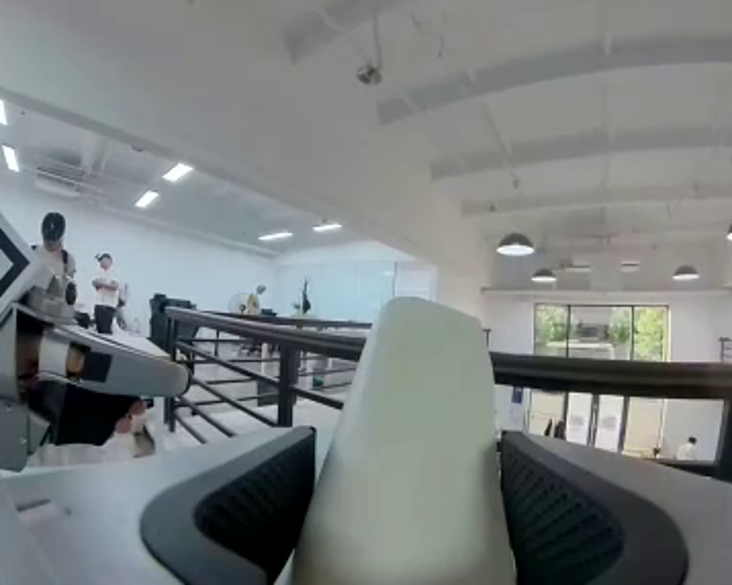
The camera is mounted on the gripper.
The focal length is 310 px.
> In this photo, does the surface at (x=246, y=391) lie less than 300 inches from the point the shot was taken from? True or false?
true
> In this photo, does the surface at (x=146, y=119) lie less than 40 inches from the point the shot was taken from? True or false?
false
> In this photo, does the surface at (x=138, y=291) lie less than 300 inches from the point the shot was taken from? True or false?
true
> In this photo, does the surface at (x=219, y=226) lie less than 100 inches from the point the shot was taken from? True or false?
false
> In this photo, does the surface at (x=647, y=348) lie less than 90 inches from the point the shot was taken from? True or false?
false
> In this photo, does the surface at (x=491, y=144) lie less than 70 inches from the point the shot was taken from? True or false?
false
